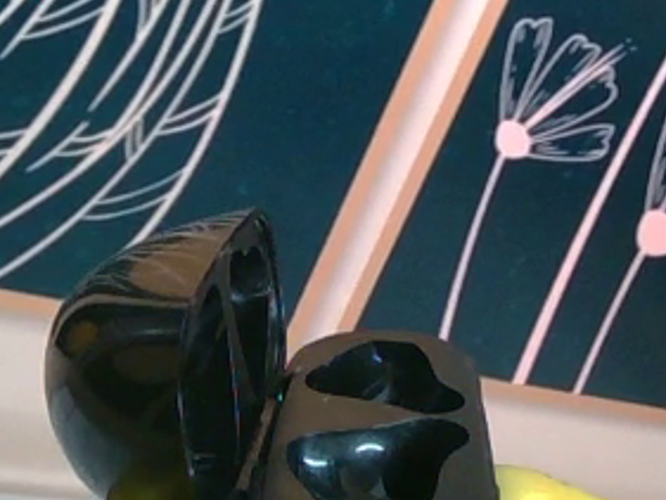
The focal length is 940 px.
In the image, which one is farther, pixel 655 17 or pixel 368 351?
pixel 655 17

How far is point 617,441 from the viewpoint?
73.6 centimetres

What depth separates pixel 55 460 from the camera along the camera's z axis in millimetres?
567

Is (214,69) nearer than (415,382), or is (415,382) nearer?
(415,382)

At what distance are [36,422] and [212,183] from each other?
17.5 cm

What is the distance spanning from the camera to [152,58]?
0.472m

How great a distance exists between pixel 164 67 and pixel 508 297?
282mm

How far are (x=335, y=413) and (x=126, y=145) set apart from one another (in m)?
0.422

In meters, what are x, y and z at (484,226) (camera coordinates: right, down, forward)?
(0.096, -0.016, 0.592)

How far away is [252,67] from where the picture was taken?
49.2 centimetres

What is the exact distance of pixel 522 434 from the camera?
0.695m

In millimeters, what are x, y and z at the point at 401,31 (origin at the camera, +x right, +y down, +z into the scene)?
(38, -121, 510)

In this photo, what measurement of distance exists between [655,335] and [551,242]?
0.139 meters

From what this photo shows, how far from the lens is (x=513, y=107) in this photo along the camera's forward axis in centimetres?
55.8

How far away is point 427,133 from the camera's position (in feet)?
1.795

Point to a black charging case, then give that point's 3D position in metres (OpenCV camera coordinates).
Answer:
(368, 441), at (0.003, 0.017, 0.085)

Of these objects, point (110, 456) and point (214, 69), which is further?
point (214, 69)

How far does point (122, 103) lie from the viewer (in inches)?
18.84
